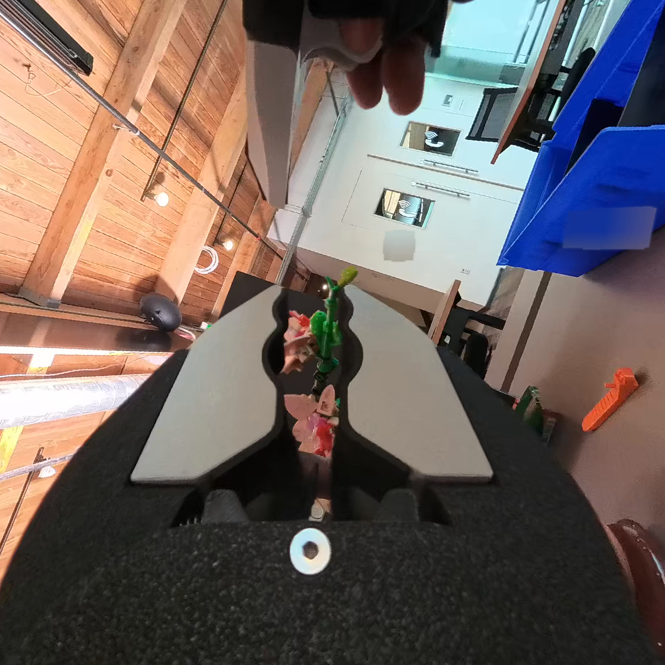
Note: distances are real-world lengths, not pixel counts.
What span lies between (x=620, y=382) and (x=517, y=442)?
1.014ft

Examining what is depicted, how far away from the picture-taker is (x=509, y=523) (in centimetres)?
6.0

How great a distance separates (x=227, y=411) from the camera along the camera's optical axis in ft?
0.250

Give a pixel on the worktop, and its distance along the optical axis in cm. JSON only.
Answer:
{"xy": [632, 347], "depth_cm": 32.8}

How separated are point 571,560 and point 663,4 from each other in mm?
516

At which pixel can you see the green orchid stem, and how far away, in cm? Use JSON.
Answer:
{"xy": [326, 338], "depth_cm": 16.3}

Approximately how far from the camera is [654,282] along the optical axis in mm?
331

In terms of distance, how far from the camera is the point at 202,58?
285.6 cm

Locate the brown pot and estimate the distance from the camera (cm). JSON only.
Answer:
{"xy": [654, 594], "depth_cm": 19.7}

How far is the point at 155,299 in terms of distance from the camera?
2943 mm

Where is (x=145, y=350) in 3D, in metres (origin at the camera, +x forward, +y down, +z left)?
(2.158, 0.103, 1.227)

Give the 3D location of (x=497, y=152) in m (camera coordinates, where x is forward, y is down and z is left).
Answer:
(2.400, -1.274, -1.134)

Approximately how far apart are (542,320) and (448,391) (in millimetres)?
581

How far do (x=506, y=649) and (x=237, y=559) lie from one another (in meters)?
0.035

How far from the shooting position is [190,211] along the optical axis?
3453mm

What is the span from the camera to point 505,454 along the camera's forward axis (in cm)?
7.1

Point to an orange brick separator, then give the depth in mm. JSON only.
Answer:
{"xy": [609, 400], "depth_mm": 324}

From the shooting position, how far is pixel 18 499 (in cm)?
286.6
